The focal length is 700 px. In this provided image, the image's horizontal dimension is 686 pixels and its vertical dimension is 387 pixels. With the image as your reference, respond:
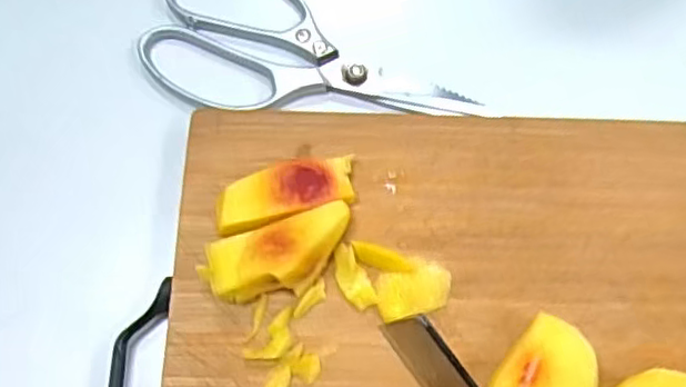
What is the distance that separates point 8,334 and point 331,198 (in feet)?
0.582

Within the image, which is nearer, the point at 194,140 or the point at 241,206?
the point at 241,206

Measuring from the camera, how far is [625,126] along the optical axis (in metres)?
0.372

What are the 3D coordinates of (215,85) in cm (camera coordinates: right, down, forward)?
(-7.2, -6.1, 39.5)

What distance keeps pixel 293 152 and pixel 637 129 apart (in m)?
0.183

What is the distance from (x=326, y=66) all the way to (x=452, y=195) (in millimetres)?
104

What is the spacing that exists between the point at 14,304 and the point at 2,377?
3.6 cm

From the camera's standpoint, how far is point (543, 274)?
0.349 metres

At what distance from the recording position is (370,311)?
34.1cm

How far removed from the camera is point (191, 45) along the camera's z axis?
403mm

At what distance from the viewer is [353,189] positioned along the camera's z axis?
35.4 centimetres

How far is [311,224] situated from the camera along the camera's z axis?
33.3 cm

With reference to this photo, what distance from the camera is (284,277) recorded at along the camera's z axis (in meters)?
0.324

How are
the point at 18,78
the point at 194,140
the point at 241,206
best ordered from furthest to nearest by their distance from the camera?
1. the point at 18,78
2. the point at 194,140
3. the point at 241,206

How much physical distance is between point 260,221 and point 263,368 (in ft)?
0.229

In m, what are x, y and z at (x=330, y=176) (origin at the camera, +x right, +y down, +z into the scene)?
(-0.006, -0.009, 0.349)

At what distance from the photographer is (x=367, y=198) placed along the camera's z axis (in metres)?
0.360

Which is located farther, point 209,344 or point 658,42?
point 658,42

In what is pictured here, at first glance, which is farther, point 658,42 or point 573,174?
point 658,42

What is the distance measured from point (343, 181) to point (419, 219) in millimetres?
44

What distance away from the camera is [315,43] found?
397 millimetres

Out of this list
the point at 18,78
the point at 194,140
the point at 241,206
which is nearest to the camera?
the point at 241,206

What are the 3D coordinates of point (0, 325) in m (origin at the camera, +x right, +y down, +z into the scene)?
(-0.174, 0.067, 0.356)
